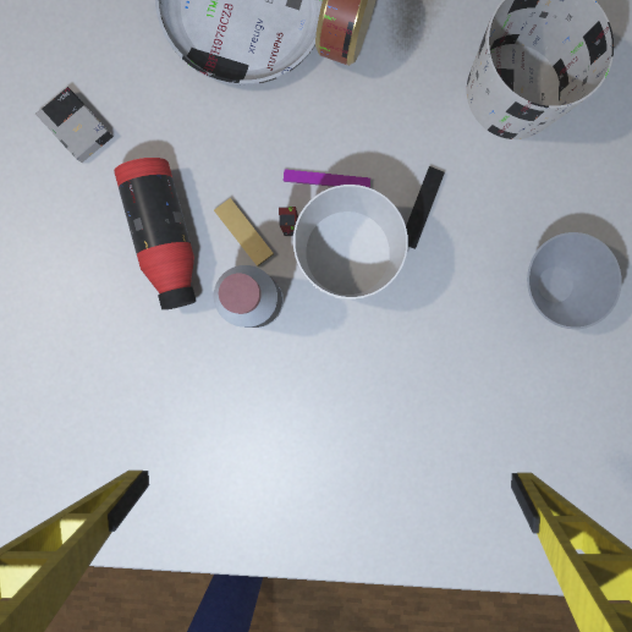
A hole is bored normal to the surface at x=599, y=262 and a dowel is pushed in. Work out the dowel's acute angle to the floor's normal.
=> Approximately 63°.
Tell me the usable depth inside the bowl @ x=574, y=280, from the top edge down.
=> Approximately 0.04 metres.
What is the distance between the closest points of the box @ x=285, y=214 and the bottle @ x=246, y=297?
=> Approximately 0.04 metres.
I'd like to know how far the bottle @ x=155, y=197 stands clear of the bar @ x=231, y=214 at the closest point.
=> Approximately 0.03 metres.
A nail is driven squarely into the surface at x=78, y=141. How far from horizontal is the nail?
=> Approximately 90°.
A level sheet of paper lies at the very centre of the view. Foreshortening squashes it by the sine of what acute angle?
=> Approximately 88°.
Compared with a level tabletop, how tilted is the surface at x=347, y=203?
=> Approximately 83°.
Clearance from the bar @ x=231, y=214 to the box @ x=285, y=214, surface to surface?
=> Approximately 0.02 metres.
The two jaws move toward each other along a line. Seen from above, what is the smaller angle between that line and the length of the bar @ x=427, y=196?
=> Approximately 69°.
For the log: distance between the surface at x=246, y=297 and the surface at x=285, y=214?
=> Approximately 0.09 metres.
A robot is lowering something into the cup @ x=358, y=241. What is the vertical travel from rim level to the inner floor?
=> Approximately 0.07 metres.
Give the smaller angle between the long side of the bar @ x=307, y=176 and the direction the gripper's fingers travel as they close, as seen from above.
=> Approximately 4°.
